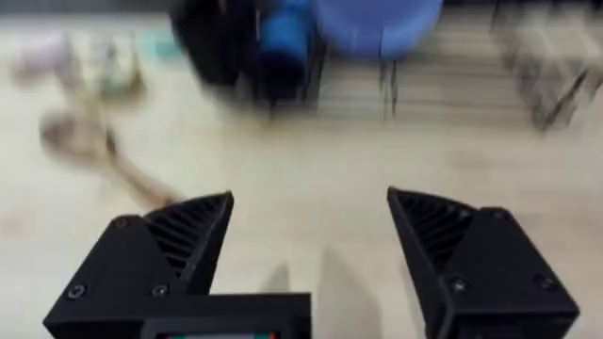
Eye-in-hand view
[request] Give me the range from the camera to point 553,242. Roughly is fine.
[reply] Depth: 0.30 meters.
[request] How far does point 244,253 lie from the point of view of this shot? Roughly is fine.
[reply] The camera is 0.31 meters from point 244,253.
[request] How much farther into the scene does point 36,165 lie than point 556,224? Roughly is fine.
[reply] Close to 0.10 meters.
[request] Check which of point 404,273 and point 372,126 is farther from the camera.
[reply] Farther: point 372,126
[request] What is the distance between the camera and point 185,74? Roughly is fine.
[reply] Roughly 0.52 meters from the viewpoint.
